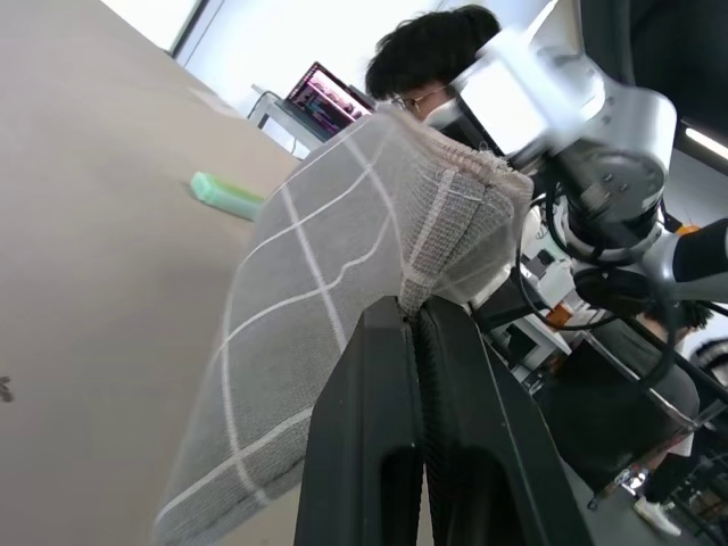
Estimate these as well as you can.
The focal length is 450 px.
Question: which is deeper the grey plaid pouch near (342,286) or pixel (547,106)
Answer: pixel (547,106)

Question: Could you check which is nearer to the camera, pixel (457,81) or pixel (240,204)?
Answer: pixel (457,81)

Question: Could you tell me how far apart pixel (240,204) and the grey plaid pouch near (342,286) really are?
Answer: 0.241 meters

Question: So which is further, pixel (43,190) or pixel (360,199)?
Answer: pixel (43,190)

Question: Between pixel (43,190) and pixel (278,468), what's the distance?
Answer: 0.195 meters

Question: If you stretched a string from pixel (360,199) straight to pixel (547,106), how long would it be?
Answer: 0.067 meters

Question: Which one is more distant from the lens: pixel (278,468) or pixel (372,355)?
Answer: pixel (278,468)

